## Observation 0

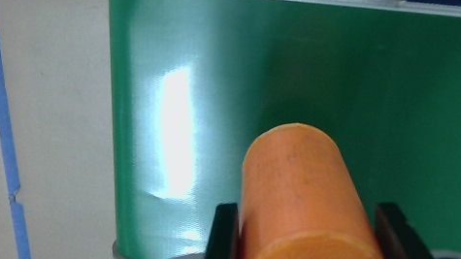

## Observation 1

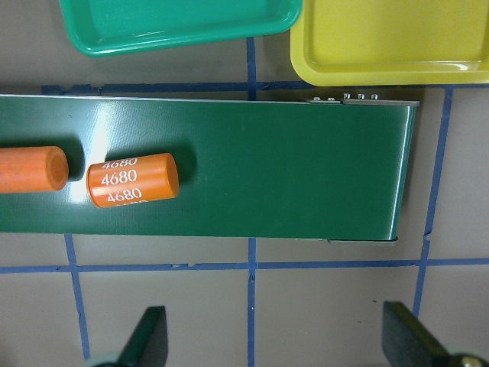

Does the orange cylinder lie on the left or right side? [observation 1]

left

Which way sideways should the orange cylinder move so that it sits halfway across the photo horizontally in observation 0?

left

